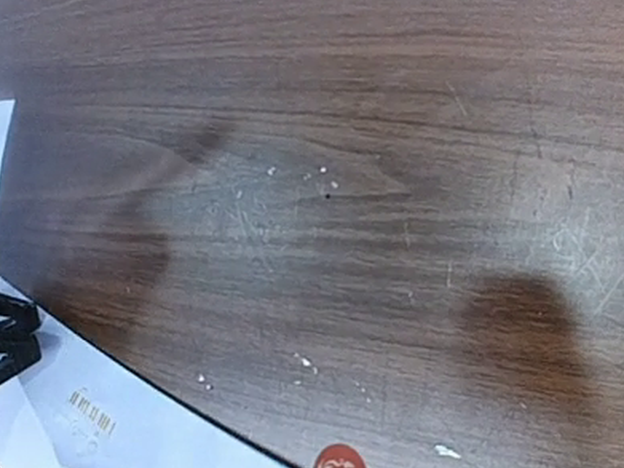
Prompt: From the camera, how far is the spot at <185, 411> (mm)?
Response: 218 mm.

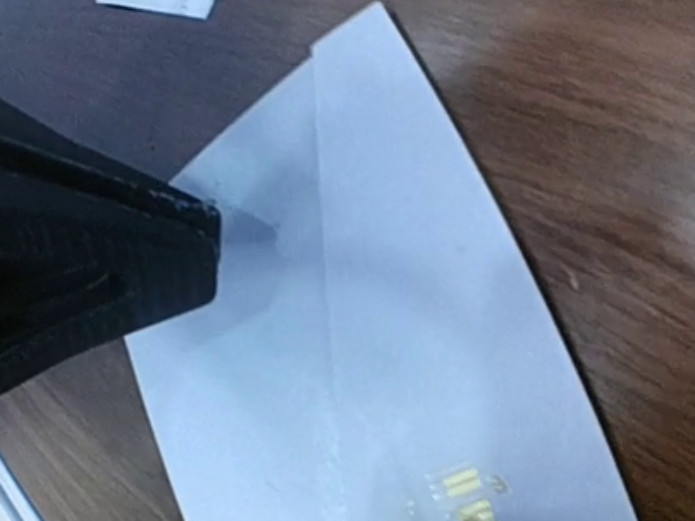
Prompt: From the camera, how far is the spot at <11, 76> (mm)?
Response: 233 mm.

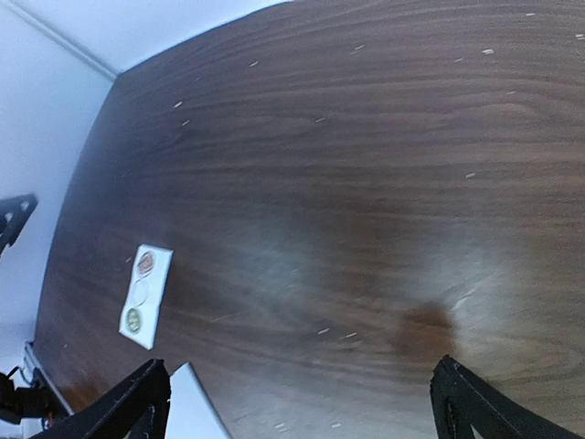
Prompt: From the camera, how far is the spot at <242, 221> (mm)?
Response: 293 mm.

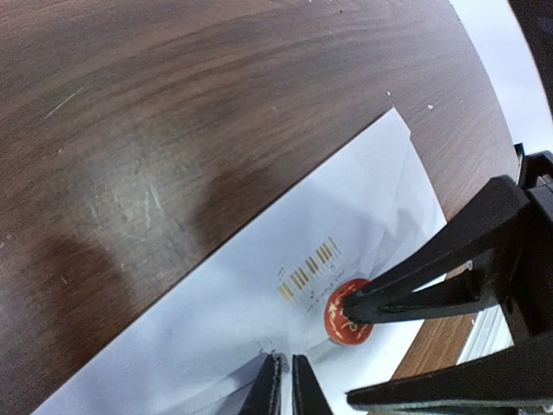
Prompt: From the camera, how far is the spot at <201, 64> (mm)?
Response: 96 mm.

